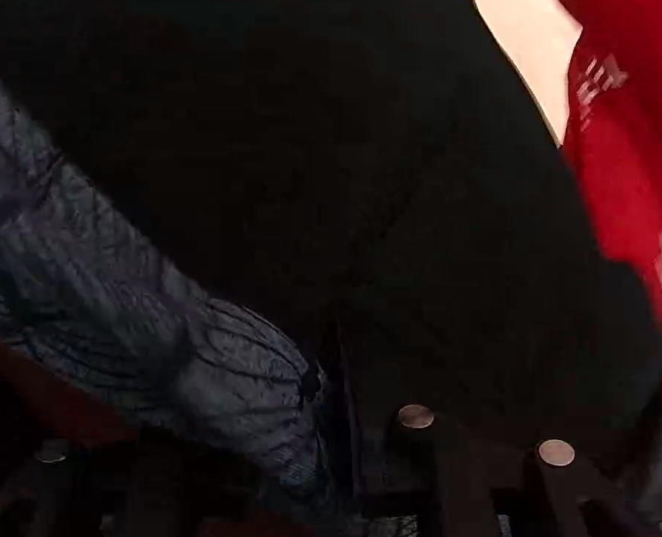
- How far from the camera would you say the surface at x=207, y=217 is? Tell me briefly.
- Close to 9.1 centimeters.
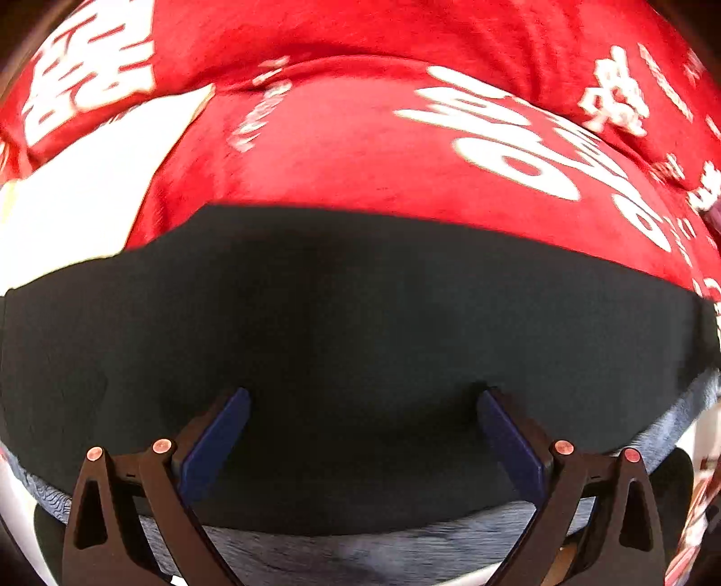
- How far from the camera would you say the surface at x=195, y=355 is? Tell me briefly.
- Close to 10.3 centimeters.
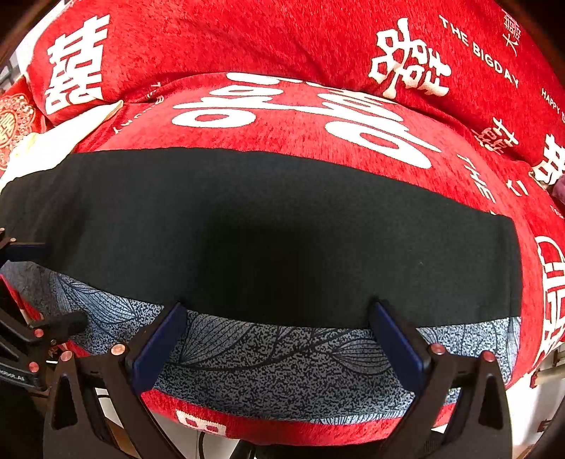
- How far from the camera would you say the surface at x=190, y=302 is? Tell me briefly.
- Close to 11.2 centimeters.
